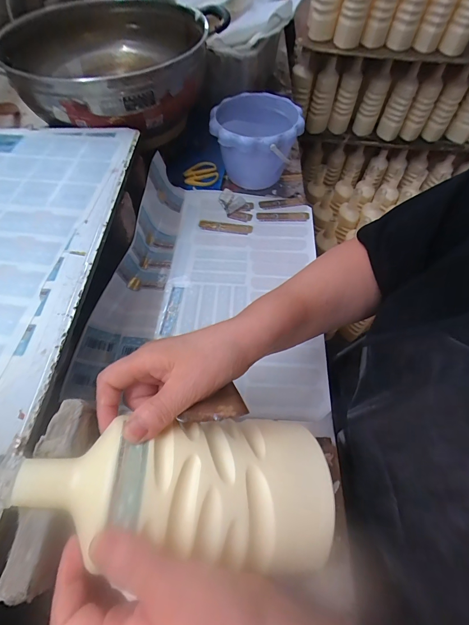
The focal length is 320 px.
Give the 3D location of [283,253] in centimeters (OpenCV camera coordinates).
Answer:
(8.0, -9.6, 51.8)

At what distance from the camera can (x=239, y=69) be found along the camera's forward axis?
61.7cm

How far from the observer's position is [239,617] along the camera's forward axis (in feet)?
0.571

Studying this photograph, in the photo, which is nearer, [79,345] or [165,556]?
[165,556]

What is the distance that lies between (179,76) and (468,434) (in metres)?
0.565

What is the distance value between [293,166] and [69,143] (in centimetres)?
40.0

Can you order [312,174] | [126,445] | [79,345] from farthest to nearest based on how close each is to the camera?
[312,174], [79,345], [126,445]

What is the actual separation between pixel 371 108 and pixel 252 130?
30.32 inches

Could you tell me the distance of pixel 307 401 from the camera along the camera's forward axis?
392 mm

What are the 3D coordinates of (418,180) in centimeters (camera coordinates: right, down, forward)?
(64.3, -46.0, 110.9)

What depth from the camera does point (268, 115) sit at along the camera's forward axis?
580 mm

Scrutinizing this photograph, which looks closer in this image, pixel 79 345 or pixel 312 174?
pixel 79 345

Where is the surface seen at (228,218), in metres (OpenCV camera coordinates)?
(-0.011, -0.166, 0.559)

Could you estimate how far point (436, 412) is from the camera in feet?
0.728

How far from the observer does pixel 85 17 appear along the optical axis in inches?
20.05

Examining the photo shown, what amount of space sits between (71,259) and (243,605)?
1.092 feet

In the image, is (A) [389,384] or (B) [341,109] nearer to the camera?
(A) [389,384]

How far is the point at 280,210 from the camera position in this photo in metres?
0.570

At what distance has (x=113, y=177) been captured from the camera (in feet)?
1.351

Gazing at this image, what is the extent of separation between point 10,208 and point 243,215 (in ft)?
1.126

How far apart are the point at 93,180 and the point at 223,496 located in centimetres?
39.2

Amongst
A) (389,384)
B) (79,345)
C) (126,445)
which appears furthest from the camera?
(79,345)

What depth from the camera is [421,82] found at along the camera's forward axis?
102.0 cm
